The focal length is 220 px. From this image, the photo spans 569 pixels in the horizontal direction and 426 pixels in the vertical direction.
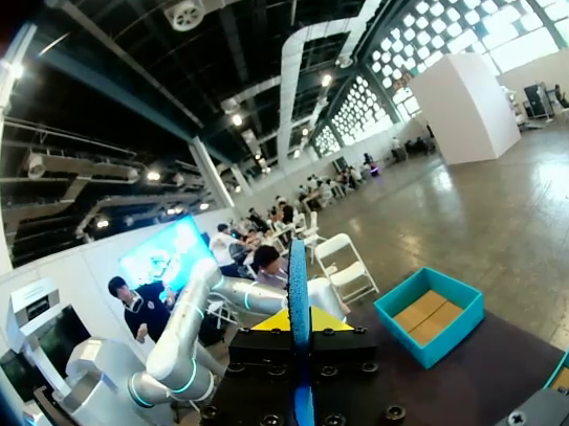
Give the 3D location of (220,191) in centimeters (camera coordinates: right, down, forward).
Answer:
(-209.7, -73.1, 701.7)

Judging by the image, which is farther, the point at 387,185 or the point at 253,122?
the point at 253,122

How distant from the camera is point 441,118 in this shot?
457.7 centimetres

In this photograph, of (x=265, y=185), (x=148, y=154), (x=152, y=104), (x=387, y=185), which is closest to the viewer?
(x=152, y=104)

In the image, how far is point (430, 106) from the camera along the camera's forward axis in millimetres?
4744

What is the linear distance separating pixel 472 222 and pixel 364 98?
6727 millimetres

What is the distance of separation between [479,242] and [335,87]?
771.2cm

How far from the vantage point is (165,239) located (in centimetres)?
216.1

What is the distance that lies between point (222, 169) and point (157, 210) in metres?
2.927

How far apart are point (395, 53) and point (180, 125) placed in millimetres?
7135

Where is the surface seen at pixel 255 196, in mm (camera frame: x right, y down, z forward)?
(-1070, -613, 7994)

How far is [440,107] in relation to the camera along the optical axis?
4.370 m

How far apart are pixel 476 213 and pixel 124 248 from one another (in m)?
5.755

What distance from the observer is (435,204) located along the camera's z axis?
3.464m

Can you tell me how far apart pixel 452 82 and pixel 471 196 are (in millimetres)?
3124

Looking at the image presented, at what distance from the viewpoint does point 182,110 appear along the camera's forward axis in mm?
5387

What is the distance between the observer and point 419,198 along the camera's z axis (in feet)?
13.848

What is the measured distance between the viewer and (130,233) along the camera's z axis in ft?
11.615

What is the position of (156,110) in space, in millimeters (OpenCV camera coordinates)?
(-3401, -2717, 4648)

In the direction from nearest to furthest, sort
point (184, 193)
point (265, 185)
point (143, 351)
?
point (143, 351) → point (184, 193) → point (265, 185)

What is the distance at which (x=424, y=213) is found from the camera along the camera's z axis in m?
3.466

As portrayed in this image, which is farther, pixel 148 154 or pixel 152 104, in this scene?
pixel 148 154

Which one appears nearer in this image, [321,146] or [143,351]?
[143,351]
